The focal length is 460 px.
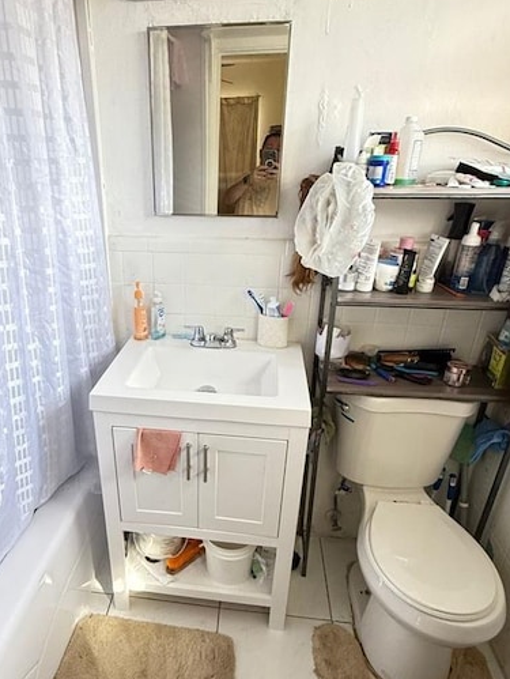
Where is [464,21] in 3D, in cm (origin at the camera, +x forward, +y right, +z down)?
(142, 54, -84)

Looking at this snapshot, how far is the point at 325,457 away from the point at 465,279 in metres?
0.79

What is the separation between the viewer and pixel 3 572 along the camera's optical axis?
1.11 meters

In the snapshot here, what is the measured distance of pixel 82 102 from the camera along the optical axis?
136 centimetres

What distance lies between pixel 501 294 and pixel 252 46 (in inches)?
39.4

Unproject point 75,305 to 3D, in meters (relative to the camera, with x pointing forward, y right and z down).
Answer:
(1.35, -0.55, -0.10)

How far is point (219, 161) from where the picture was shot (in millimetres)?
1484

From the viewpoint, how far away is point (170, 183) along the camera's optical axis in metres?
1.51

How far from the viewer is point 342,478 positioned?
5.98 ft

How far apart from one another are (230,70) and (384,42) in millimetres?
428

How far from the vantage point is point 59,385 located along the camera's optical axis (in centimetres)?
130

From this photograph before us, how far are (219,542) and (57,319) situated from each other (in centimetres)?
90

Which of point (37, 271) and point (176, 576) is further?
point (176, 576)

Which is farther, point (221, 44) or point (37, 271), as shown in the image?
point (221, 44)

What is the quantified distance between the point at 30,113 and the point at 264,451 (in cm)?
105

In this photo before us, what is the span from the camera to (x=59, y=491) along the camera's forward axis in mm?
1428

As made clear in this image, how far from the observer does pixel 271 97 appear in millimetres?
1446

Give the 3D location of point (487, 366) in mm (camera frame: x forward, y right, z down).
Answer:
(1642, 744, 102)

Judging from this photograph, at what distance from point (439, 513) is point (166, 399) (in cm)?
98

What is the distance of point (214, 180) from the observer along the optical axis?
1.50 meters
